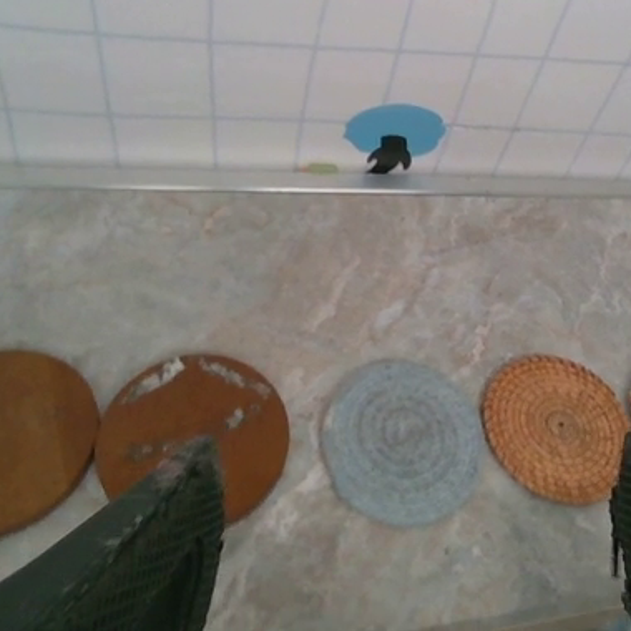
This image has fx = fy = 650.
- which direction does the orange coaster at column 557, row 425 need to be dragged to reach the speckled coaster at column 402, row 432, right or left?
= left
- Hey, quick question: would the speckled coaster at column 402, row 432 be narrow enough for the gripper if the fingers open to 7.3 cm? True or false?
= False
